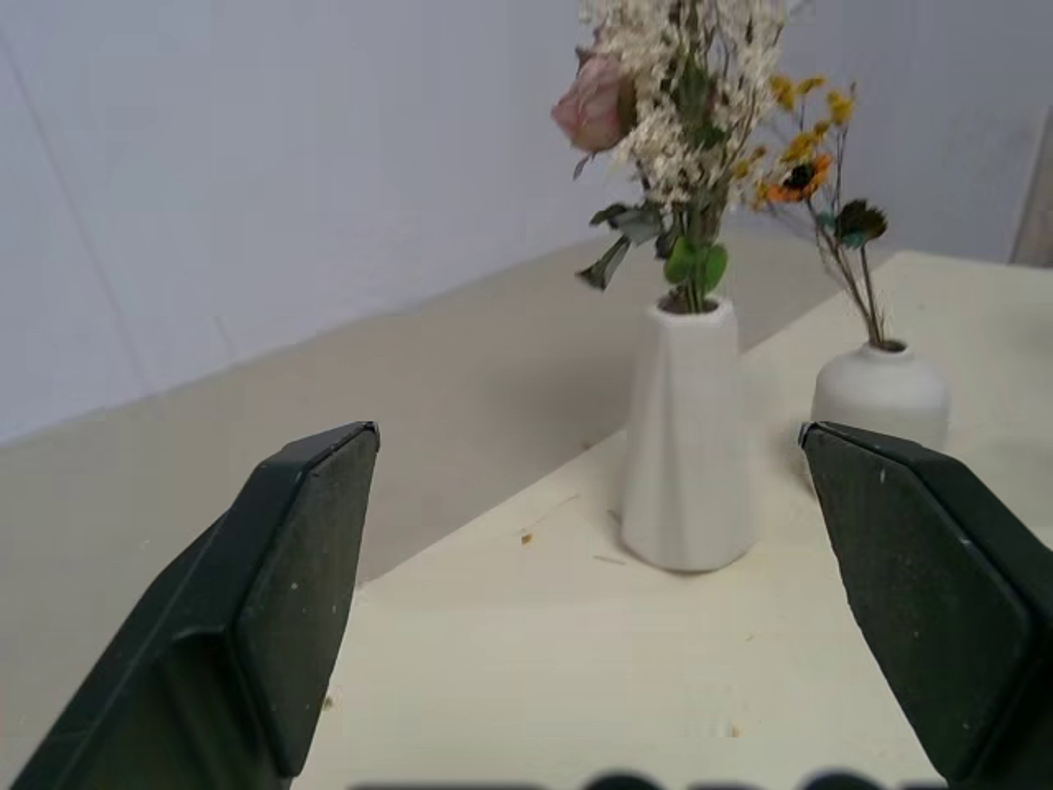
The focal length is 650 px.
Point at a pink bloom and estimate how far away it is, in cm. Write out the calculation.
Pixel: (589, 106)
Edges: (567, 91), (636, 121)
Span in the image = √((636 - 567)² + (121 - 91)²) = 75 px
Physical span ≈ 3.6 cm
Distance from the camera = focal length · physical span / span in the image = 650 · 3.6 / 75 = 31.2 cm
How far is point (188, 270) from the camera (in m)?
0.614
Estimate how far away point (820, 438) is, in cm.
9.9
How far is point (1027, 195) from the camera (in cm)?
95.9
